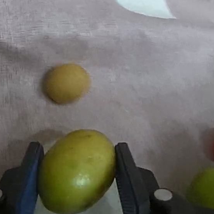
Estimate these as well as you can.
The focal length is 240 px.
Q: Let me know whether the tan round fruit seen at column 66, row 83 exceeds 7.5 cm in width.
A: no
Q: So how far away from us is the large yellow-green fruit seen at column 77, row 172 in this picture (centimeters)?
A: 9.3 cm
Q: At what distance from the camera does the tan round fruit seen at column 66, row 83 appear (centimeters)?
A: 14.2 cm
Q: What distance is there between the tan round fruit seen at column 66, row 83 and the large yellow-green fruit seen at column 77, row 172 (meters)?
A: 0.062 m
